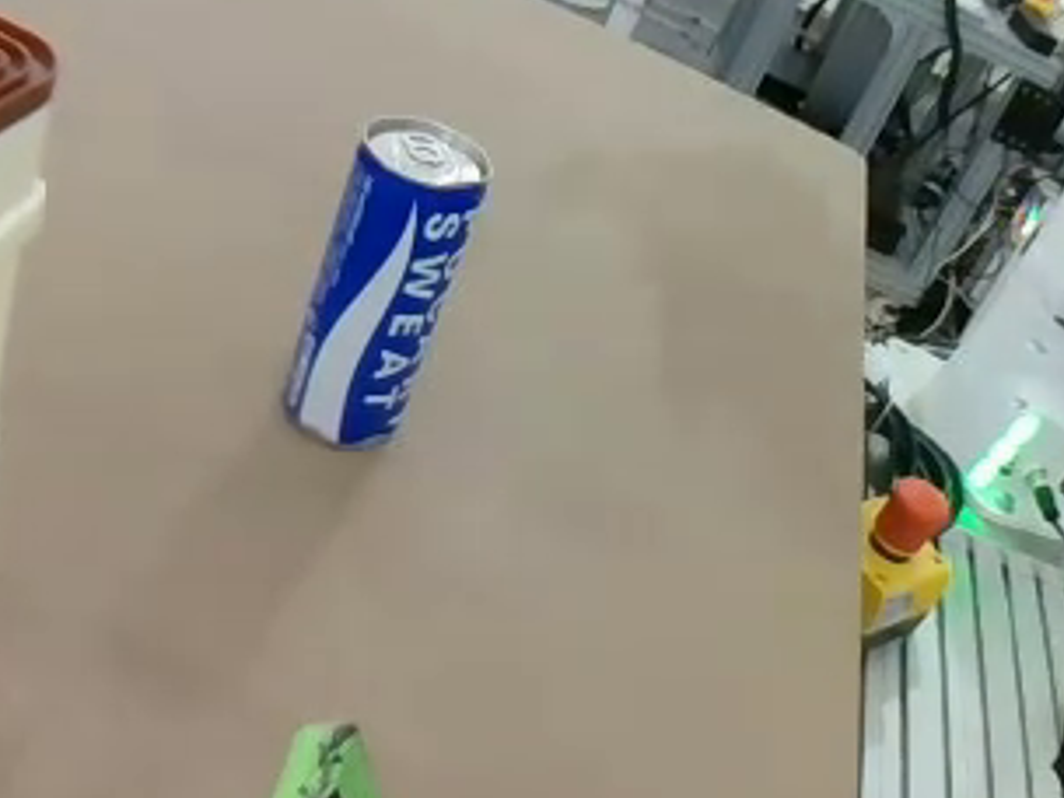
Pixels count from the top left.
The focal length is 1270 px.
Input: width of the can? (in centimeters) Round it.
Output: About 5 cm.
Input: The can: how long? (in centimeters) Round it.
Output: About 14 cm.
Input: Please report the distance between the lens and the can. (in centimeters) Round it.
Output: About 48 cm.
